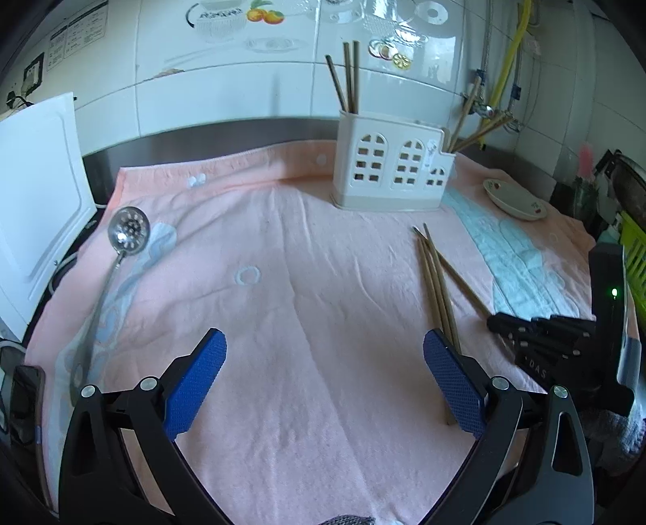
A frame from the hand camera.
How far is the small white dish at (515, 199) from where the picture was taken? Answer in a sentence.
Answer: The distance from the camera to the small white dish at (515, 199) is 49 centimetres.
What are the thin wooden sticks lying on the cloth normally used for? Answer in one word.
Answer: Eating
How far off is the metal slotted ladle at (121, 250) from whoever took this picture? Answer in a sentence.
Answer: The camera sees the metal slotted ladle at (121, 250) at a depth of 24 centimetres.
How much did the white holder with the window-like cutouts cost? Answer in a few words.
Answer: Can't tell from the photo
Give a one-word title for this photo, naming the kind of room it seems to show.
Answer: Kitchen
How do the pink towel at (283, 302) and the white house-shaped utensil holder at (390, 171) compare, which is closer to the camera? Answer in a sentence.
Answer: The nearer to the camera, of the pink towel at (283, 302) and the white house-shaped utensil holder at (390, 171), is the pink towel.
